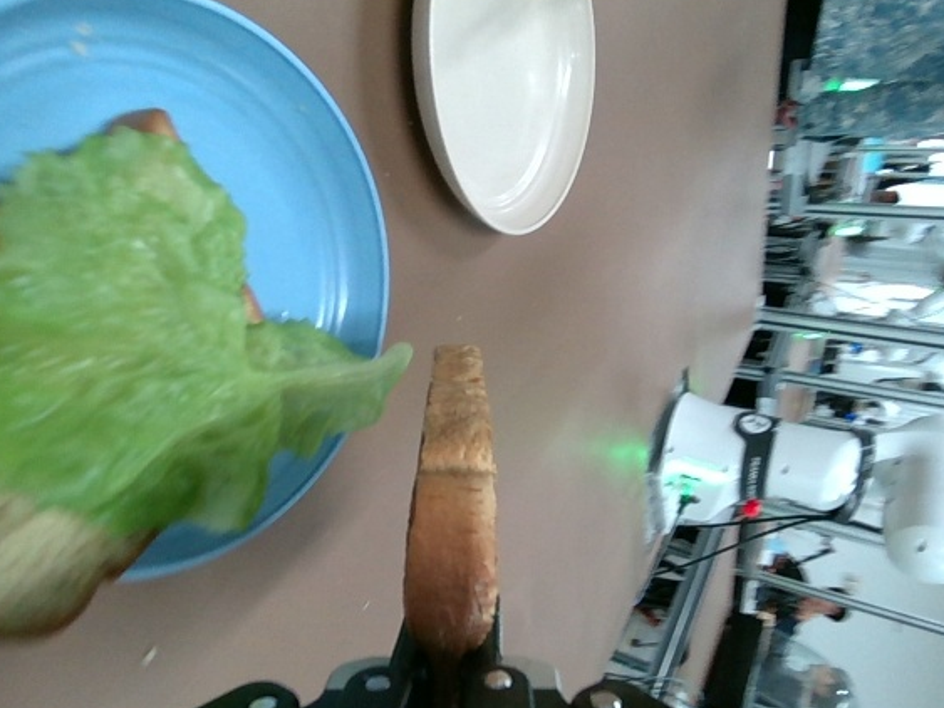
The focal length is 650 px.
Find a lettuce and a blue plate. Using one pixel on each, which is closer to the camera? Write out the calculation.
Lettuce: at (104, 361), depth ≈ 18.4 cm
Blue plate: at (295, 161), depth ≈ 28.1 cm
Depths: 18.4 < 28.1
Answer: lettuce
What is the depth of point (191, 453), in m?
0.214
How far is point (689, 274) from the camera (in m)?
0.939
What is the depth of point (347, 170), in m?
0.288
